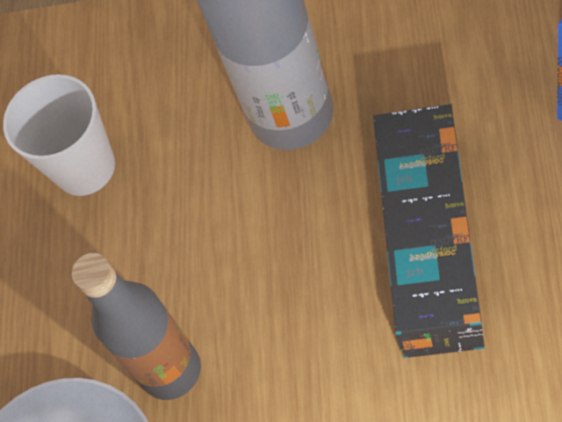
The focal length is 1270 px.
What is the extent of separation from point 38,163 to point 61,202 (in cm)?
8.9

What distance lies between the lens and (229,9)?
104.8 centimetres

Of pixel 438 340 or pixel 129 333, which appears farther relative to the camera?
pixel 438 340

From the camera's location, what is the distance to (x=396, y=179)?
3.753 feet

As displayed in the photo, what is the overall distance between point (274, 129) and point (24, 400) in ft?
1.131

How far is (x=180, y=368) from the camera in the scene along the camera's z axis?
1.121 metres

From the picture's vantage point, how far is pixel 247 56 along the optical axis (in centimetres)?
110.7

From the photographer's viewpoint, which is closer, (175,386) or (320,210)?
(175,386)

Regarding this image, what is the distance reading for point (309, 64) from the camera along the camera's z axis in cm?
115.8

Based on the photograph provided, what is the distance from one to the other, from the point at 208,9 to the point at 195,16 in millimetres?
294

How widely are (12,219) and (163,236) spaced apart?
0.162m

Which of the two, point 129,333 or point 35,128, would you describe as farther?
point 35,128

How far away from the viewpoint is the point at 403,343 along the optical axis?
1.103 metres

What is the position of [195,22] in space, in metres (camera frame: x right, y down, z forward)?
(-0.091, -0.200, 1.345)

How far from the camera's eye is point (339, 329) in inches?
45.75

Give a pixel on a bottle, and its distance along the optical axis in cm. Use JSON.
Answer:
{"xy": [138, 330], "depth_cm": 103.1}

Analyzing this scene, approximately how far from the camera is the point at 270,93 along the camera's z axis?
116.0 cm

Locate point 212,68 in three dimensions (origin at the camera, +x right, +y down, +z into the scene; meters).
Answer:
(-0.071, -0.148, 1.315)
